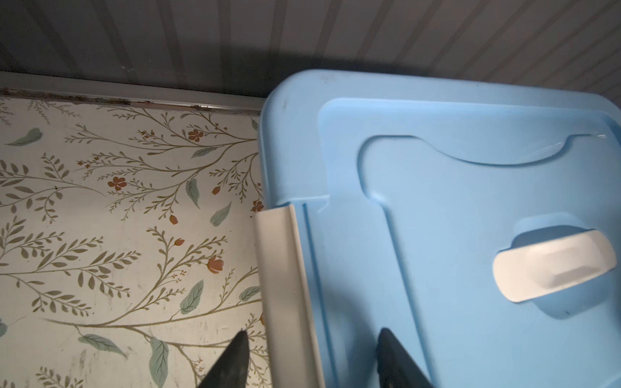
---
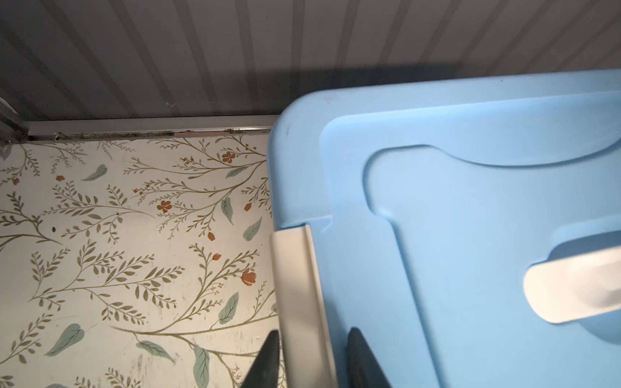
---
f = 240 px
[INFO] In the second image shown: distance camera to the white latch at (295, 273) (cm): 10
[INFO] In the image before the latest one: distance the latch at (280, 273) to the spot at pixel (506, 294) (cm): 11
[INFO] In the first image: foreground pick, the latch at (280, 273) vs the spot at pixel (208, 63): latch at (280, 273)
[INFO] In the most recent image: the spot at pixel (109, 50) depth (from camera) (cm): 27
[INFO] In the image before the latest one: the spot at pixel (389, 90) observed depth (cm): 14
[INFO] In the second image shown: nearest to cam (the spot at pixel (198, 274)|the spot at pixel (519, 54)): spot at pixel (198, 274)
